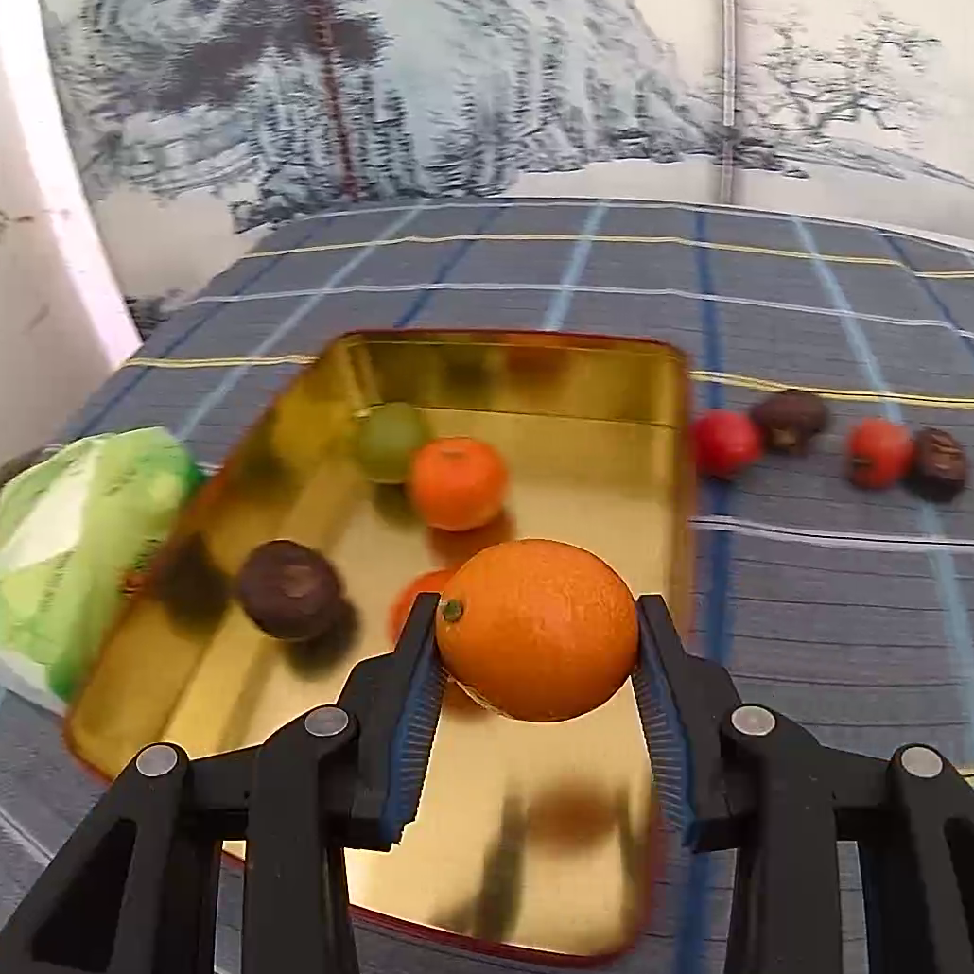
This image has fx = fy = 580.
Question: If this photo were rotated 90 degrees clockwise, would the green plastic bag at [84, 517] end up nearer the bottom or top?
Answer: top

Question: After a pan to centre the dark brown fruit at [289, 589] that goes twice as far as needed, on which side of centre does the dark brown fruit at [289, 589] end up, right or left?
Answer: right

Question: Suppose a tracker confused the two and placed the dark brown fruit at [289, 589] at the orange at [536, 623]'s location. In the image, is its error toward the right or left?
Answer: right

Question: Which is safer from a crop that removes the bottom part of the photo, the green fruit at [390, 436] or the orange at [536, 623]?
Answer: the green fruit

